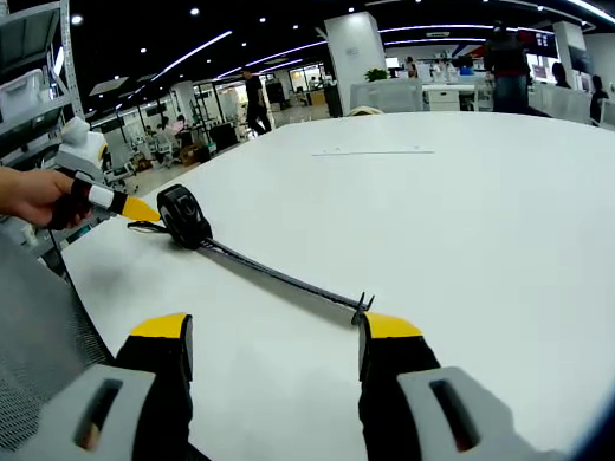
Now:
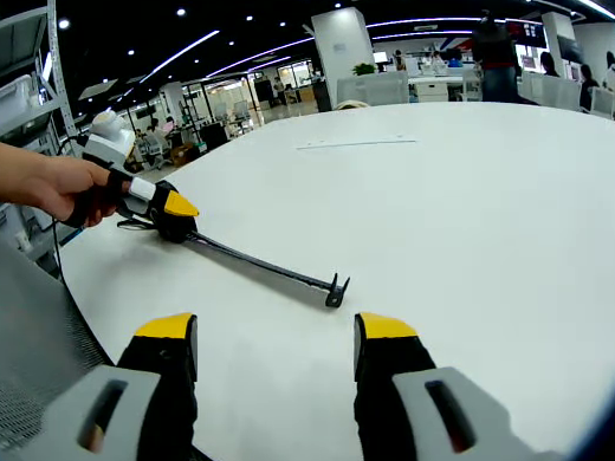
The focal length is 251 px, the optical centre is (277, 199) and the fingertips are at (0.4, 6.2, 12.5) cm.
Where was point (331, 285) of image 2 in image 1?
[357, 303]
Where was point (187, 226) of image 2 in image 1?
[202, 232]
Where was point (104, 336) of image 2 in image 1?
[110, 338]
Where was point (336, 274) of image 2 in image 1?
[363, 293]
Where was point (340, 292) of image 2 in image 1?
[364, 309]
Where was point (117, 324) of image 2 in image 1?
[123, 326]
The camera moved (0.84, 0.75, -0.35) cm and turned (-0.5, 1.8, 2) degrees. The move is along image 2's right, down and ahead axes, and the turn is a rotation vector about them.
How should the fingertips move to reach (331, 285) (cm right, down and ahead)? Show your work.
Same point in image 1: (357, 303)
Lens distortion: too large to triangulate
Depth by eye ≈ 17.8 cm
Right of the camera ≈ 4.1 cm
Down from the camera ≈ 6.5 cm
From the fingertips = (right, down, depth) - fingertips = (4.1, 6.5, 17.8) - (0.4, 6.2, 12.5) = (3.7, 0.3, 5.3) cm
Between the fingers? no
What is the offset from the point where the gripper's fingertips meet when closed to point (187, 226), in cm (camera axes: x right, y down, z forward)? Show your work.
Same point in image 1: (202, 232)
Lens distortion: small
Without the rotation = (202, 232) rotated by (0.5, -1.8, -2) degrees = (195, 233)
Disparity in x = 195 - 187 = 8 px, too small to triangulate
Depth by eye ≈ 34.0 cm
Right of the camera ≈ -12.8 cm
Down from the camera ≈ 3.9 cm
From the fingertips = (right, down, depth) - fingertips = (-12.8, 3.9, 34.0) - (0.4, 6.2, 12.5) = (-13.2, -2.3, 21.5) cm
Between the fingers? no
